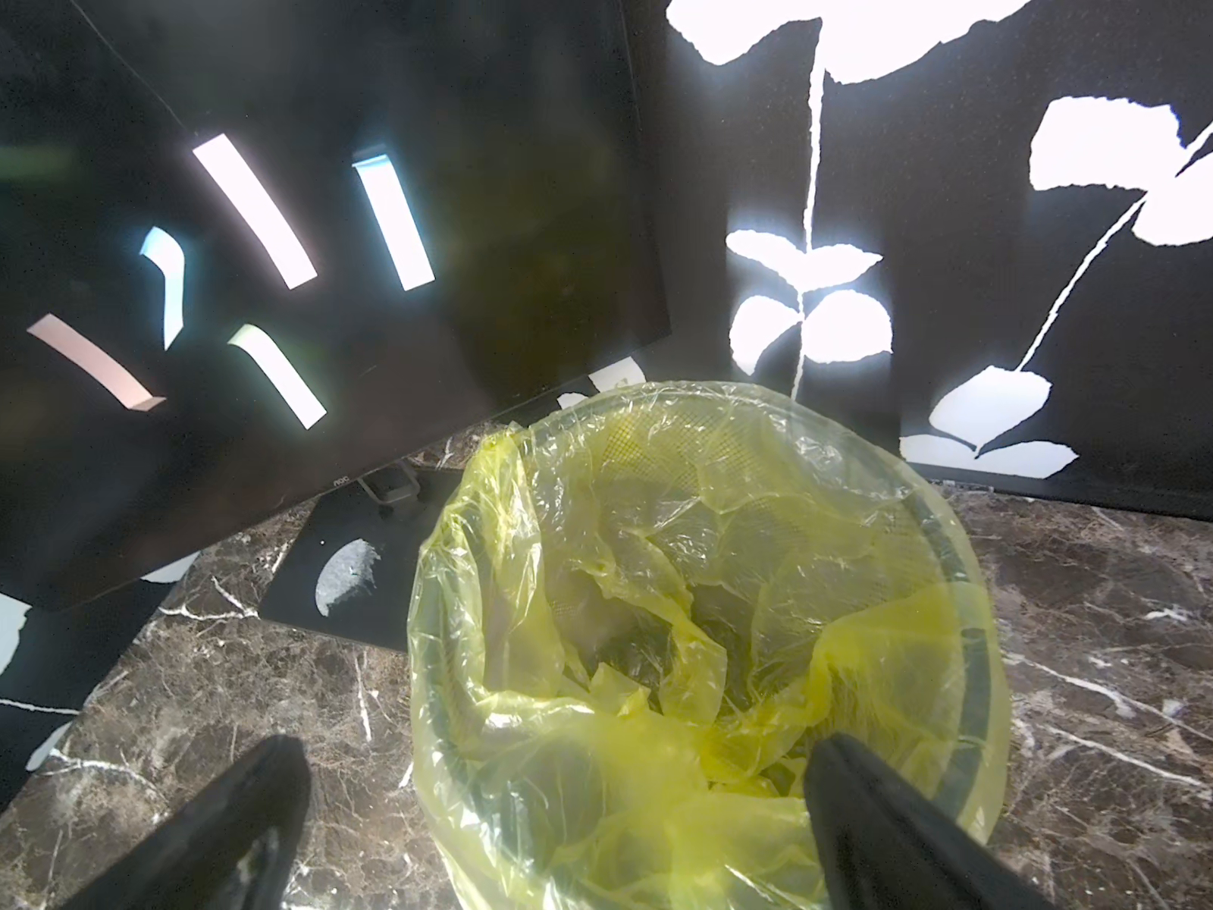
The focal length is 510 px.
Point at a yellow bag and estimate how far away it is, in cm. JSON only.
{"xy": [701, 589], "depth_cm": 40.9}
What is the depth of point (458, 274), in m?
0.341
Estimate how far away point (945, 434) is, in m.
0.515
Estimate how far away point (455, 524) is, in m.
0.264
